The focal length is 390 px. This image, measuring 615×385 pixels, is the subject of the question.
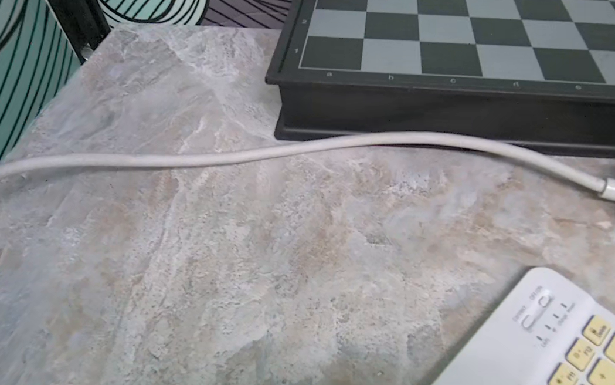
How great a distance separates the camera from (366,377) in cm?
17.4

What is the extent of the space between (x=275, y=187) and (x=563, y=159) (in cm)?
20.1

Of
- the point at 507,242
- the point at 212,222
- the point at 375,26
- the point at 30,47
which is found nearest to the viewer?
the point at 507,242

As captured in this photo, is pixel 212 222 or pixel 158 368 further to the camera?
pixel 212 222

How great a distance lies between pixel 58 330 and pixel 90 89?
0.677ft

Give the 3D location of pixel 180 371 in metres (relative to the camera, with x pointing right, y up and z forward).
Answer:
(-0.058, -0.079, 0.187)

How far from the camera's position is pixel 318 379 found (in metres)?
0.18

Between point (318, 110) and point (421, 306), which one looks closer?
point (421, 306)

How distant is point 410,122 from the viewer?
274 millimetres

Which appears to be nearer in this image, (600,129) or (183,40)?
(600,129)

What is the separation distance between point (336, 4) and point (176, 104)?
0.14m

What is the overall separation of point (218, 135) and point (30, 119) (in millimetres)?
188

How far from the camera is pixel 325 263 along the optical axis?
0.720 ft

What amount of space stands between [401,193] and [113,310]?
0.568 ft

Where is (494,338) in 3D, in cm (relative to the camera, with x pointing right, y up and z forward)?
(9.1, -6.6, 17.5)

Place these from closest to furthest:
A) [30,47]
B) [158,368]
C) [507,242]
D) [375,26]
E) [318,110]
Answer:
[158,368], [507,242], [318,110], [375,26], [30,47]

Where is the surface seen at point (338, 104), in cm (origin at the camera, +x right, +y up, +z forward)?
(2.3, 5.3, 27.2)

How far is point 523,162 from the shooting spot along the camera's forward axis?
0.846 feet

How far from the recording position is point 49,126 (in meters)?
0.33

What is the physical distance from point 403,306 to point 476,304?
3.9 centimetres

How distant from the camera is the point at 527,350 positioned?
169 millimetres

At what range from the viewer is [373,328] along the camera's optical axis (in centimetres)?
19.0

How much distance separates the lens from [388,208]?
24.3cm
